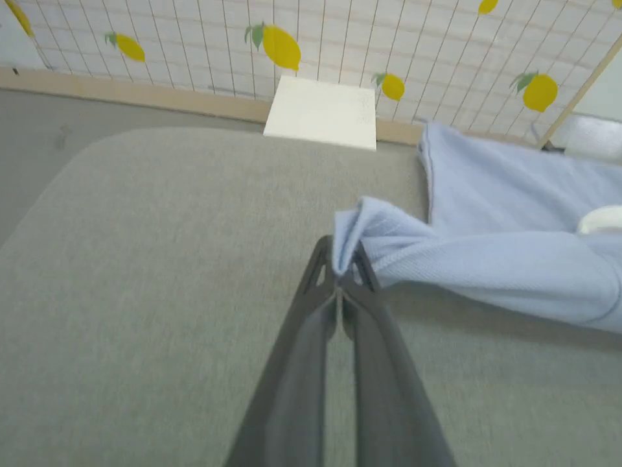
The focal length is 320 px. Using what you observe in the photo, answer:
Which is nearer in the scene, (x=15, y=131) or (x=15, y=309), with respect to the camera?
(x=15, y=309)

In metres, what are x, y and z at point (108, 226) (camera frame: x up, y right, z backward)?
(0.005, -0.140, -0.223)

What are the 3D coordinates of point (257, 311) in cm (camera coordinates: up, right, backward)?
(-4.5, -3.1, -18.6)

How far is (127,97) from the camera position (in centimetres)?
81.3

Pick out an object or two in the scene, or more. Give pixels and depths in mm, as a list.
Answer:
- white box (321,103): 679 mm
- garment (529,272): 148 mm

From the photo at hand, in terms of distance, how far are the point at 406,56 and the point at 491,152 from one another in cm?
48.6

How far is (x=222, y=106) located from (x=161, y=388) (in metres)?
0.778

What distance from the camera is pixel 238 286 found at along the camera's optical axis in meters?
0.194

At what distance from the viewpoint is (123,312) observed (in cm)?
18.5

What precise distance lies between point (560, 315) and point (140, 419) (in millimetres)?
218

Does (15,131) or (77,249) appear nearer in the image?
(77,249)

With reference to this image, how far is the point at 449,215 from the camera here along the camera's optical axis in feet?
0.764

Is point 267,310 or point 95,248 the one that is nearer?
point 267,310

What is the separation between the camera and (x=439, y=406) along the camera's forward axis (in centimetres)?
16.0

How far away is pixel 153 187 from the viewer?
246 mm

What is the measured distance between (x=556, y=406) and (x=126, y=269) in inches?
10.23

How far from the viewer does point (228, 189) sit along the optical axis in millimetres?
243

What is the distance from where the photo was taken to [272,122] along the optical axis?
61.8 cm
